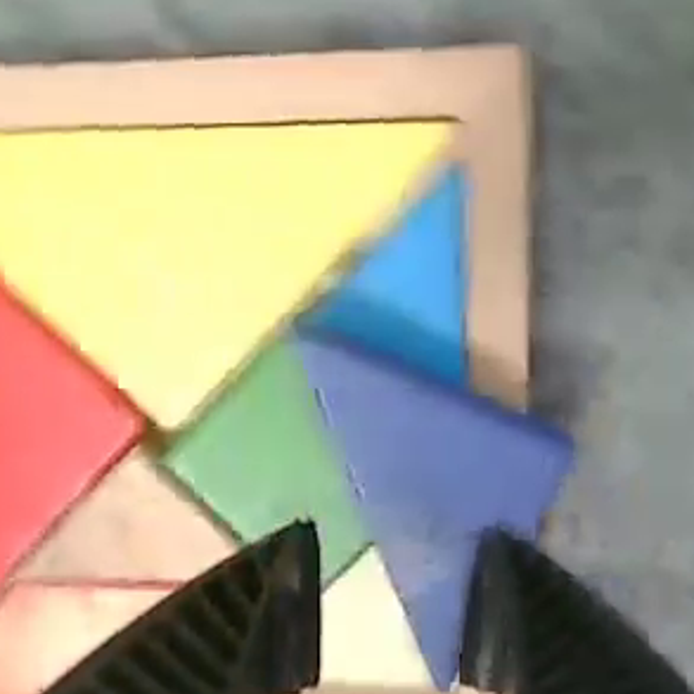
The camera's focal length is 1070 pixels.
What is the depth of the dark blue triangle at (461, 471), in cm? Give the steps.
Real span: about 3.3 cm
Opposite edges: (362, 515), (555, 430)
Span in the image = sqrt((555 - 362)^2 + (515 - 430)^2) = 211 px
Depth = focal length * real span / span in the image = 1070 * 3.3 / 211 = 16.7 cm
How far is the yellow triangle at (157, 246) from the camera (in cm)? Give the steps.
Real span: about 4.7 cm
Opposite edges: (154, 130), (162, 424)
Span in the image = sqrt((162 - 154)^2 + (424 - 130)^2) = 294 px
Depth = focal length * real span / span in the image = 1070 * 4.7 / 294 = 17.1 cm
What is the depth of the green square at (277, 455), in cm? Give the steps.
Real span: about 3.5 cm
Opposite edges: (217, 395), (366, 544)
Span in the image = sqrt((366 - 217)^2 + (544 - 395)^2) = 211 px
Depth = focal length * real span / span in the image = 1070 * 3.5 / 211 = 17.7 cm
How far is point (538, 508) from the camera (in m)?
0.164
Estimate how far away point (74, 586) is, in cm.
18.3
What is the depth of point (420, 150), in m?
0.161
